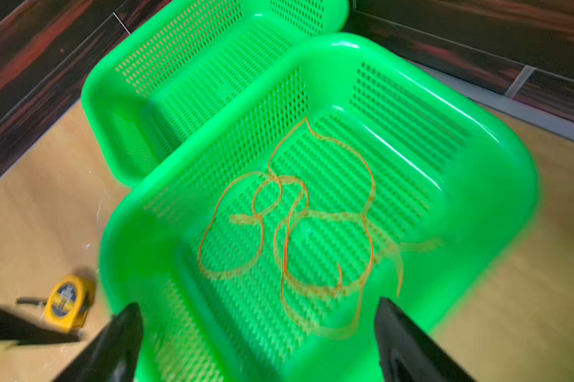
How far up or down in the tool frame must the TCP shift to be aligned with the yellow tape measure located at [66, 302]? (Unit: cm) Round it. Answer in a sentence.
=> For the arm to point straight at the yellow tape measure located at [66, 302], its up/down shift in the gripper's frame is 25 centimetres down.
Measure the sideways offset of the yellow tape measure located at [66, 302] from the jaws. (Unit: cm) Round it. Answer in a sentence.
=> The TCP must translate sideways to align with the yellow tape measure located at [66, 302], by 26 centimetres left.
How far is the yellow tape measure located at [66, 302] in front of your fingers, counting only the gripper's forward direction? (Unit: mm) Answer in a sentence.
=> Depth-wise, along the approach, the yellow tape measure located at [66, 302] lies in front of the fingers by 194 millimetres.
